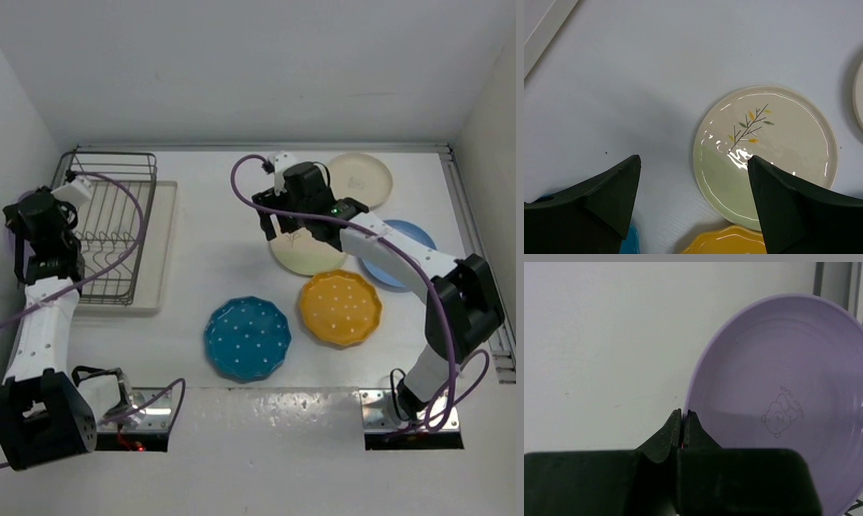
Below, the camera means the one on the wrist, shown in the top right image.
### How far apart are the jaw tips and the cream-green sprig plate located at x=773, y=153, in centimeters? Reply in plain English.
Measured at the fingertips, my distance to the cream-green sprig plate located at x=773, y=153 is 19.7 centimeters.

